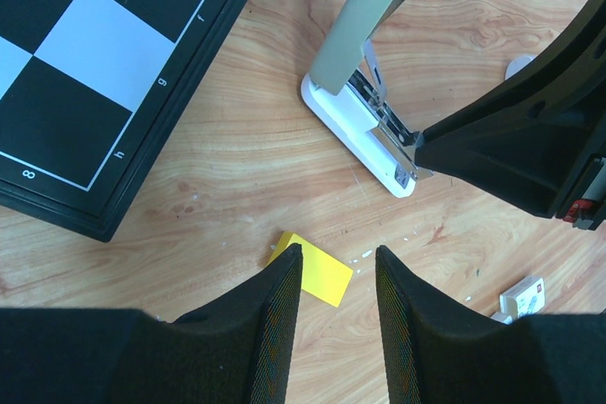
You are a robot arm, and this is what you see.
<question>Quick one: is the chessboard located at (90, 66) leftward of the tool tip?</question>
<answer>Yes</answer>
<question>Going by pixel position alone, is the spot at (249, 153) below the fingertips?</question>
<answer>No.</answer>
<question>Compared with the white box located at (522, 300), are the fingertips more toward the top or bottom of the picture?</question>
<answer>The fingertips are closer to the top edge than the white box located at (522, 300).</answer>
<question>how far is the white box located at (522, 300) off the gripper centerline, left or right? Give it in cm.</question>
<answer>Should be 17.1 centimeters right.</answer>
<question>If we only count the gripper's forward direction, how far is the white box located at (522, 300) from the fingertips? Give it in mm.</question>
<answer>It's 70 millimeters.</answer>
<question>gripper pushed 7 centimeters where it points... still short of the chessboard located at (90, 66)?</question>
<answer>No</answer>
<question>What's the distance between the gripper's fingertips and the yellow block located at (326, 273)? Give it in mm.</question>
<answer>68 millimeters from the fingertips.</answer>
